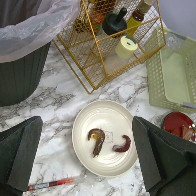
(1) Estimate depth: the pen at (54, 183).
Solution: Roughly 34.8 centimeters.
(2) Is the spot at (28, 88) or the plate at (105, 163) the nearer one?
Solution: Looks like the spot at (28, 88).
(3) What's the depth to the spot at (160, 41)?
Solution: That's 54.5 centimeters.
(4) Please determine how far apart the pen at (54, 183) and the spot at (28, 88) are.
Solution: I'd say 21.8 centimeters.
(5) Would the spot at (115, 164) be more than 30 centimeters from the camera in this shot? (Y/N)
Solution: Y.
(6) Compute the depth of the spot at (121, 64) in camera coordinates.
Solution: 42.9 centimeters, roughly.
